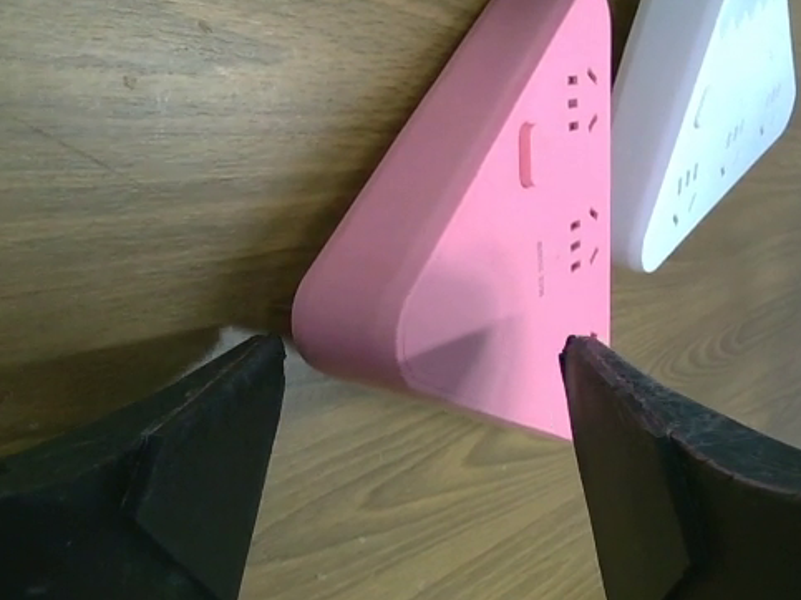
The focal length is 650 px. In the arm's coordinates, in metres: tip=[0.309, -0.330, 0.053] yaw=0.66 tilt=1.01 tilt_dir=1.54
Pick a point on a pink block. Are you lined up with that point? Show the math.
Pink block: at (486, 252)
Spot straight below the gripper: (423, 348)
Error right in the picture ≈ 0.016 m
Error up in the picture ≈ 0.022 m
Picture right, in the arm's axes = (cos(yaw), sin(yaw)) = (cos(0.66), sin(0.66)) = (0.790, 0.613)
Picture up, in the arm's axes = (-sin(yaw), cos(yaw)) = (-0.613, 0.790)
Move = error right × picture right + error up × picture up = 0.016 × (0.790, 0.613) + 0.022 × (-0.613, 0.790) = (-0.001, 0.027) m
New position = tip + move = (0.309, -0.330) + (-0.001, 0.027) = (0.308, -0.303) m
Distance to move = √((-0.001)² + 0.027²) = 0.027 m
Lined up (within 0.02 m)? 0.027 ≥ 0.02, so no
